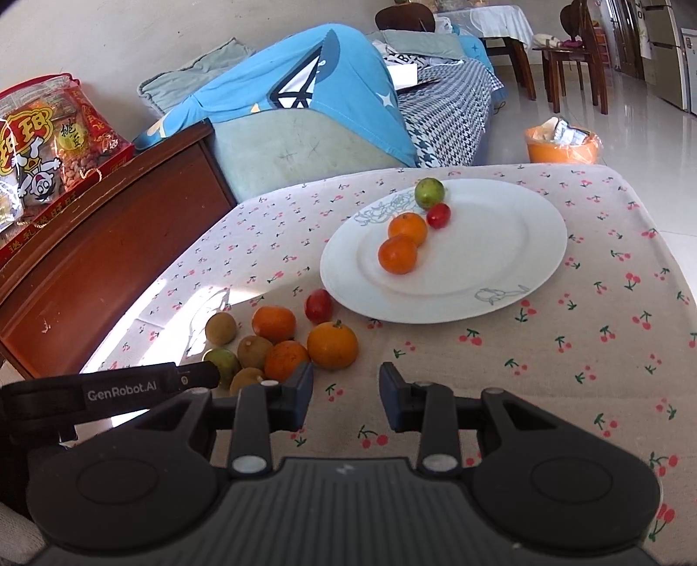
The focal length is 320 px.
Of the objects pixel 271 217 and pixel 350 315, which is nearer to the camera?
pixel 350 315

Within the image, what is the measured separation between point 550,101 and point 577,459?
2.451 metres

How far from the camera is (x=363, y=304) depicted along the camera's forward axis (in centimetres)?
21.6

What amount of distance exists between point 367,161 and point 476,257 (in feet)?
0.793

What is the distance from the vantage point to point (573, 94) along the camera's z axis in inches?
65.23

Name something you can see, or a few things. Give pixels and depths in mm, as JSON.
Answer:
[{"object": "white plate", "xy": [501, 244], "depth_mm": 225}, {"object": "blue cover", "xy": [305, 87], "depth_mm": 356}, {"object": "orange bin", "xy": [562, 150], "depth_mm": 528}, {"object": "small red fruit", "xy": [438, 214], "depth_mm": 263}]

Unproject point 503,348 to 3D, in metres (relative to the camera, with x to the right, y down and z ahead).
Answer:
(0.091, 0.031, 0.166)

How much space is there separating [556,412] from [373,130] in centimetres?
36.6

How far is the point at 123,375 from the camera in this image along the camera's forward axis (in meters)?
0.103

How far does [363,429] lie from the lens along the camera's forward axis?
15.9 centimetres

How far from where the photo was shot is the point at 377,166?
1.332 ft

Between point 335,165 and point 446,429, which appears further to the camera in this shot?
point 335,165

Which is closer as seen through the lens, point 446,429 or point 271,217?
point 446,429

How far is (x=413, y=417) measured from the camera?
9.1 centimetres

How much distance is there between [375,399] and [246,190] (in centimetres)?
46.2

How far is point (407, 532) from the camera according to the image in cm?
3.9

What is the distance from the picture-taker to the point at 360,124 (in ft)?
1.211

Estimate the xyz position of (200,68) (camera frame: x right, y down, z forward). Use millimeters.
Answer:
(-421, -666, 717)
